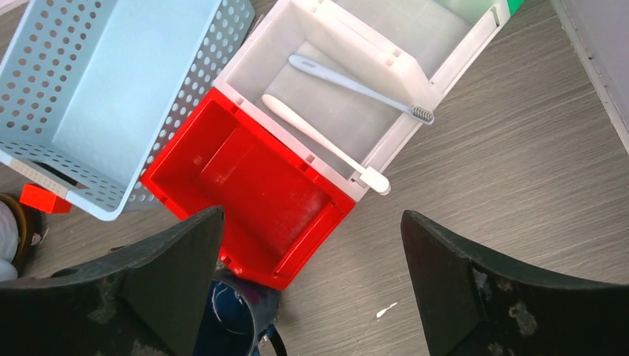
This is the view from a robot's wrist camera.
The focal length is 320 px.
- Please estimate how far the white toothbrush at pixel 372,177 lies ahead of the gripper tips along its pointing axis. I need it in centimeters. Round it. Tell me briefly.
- 11 centimetres or so.
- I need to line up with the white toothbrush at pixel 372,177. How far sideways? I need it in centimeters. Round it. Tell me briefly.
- Probably 6 centimetres right.
